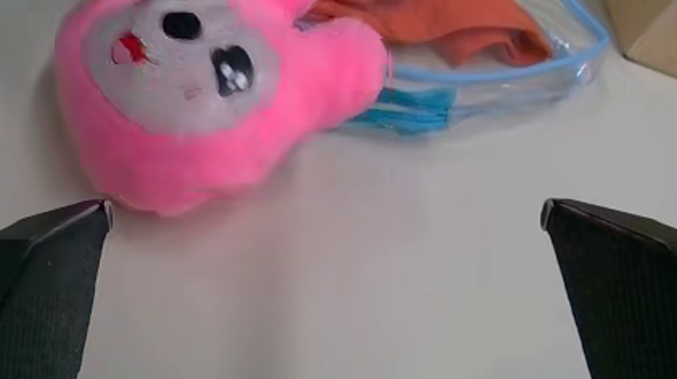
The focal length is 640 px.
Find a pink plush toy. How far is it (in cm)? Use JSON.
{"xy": [192, 82], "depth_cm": 17.2}
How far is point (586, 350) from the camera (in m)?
0.09
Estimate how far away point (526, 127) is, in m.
0.30
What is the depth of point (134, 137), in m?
0.17
